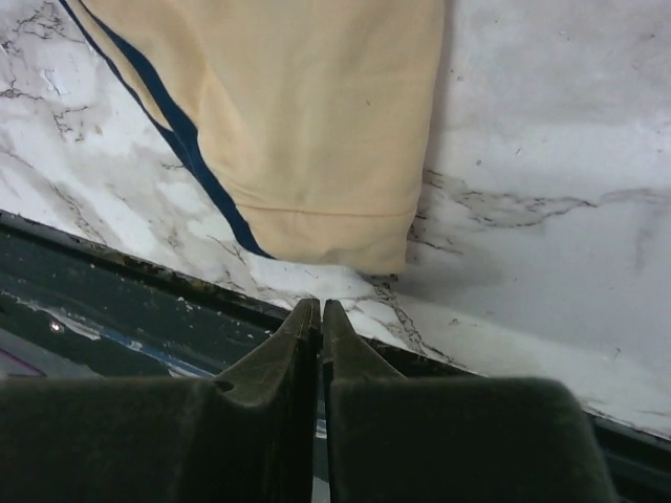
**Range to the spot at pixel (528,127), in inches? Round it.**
4 inches

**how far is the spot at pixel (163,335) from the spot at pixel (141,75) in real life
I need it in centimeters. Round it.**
17 centimeters

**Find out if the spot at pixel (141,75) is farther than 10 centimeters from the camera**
yep

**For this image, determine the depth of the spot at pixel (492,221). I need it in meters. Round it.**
0.13 meters

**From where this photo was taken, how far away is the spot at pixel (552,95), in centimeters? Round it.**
10 centimeters

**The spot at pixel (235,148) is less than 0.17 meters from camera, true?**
yep

